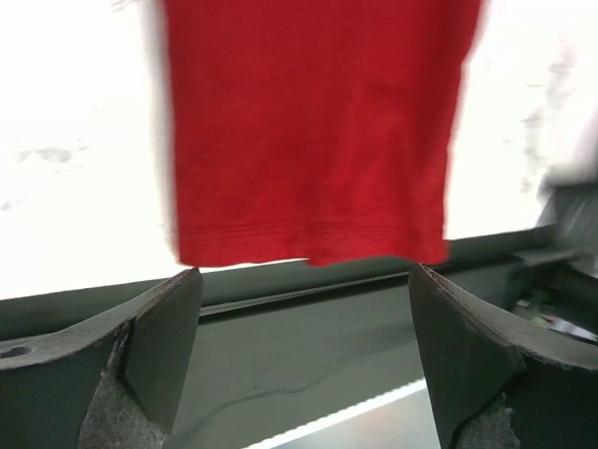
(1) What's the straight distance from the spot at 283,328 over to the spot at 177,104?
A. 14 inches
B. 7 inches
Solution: B
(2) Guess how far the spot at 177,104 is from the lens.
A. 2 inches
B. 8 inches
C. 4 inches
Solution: B
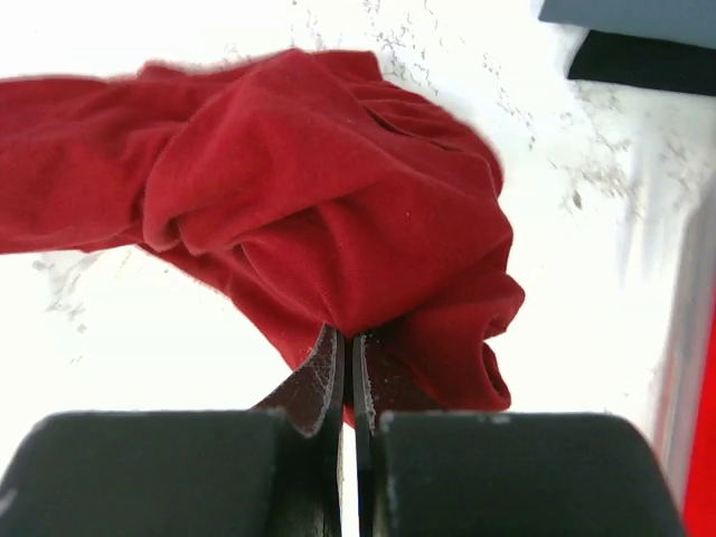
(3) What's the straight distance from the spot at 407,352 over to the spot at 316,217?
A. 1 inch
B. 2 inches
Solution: B
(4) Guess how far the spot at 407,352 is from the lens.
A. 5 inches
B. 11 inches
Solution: A
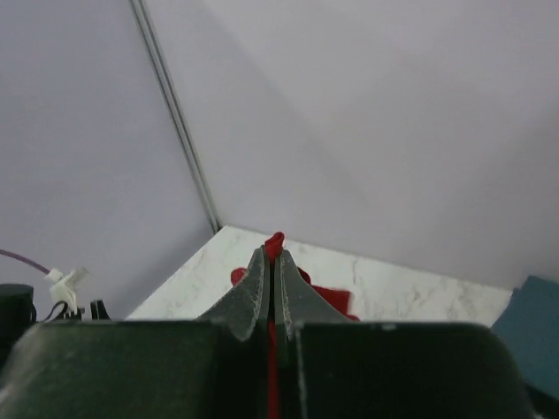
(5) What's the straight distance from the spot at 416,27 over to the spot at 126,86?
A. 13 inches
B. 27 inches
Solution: B
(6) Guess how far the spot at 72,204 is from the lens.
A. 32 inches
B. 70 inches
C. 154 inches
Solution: A
